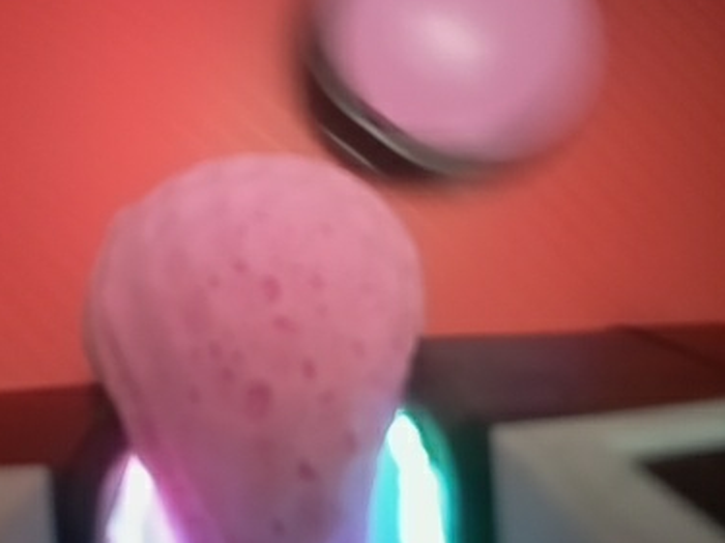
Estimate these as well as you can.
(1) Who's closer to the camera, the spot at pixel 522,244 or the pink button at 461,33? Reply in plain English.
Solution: Looking at the spot at pixel 522,244 and the pink button at 461,33, the camera sits closer to the pink button at 461,33.
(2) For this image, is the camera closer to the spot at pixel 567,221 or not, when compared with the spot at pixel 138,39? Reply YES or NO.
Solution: NO
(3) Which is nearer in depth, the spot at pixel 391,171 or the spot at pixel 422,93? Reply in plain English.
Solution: For the spot at pixel 391,171 versus the spot at pixel 422,93, closer to the camera is the spot at pixel 422,93.
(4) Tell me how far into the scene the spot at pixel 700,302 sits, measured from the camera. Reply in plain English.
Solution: Relative to the camera, the spot at pixel 700,302 sits at a depth of 8.7 in.
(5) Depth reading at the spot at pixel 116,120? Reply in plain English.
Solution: The camera is separated from the spot at pixel 116,120 by 7.2 in.
